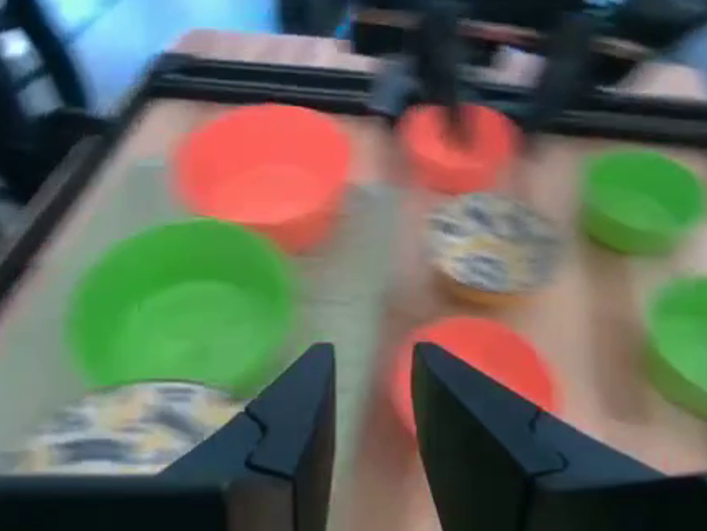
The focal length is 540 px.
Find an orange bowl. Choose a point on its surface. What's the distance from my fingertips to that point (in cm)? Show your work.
Where the fingertips would meet: at (377, 371), depth ≈ 11.0 cm
Orange bowl: at (458, 170), depth ≈ 55.7 cm
Ahead = object depth − fingertip depth = 55.7 − 11.0 = 44.7 cm
Right of the fingertips ≈ 12.6 cm
Down from the fingertips ≈ -13.1 cm
Total distance = √(ahead² + right² + down²) = √(44.7² + 12.6² + (-13.1)²) = 48.3 cm
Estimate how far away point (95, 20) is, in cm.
273.4
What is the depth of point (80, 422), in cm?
24.3
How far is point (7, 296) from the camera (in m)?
0.520
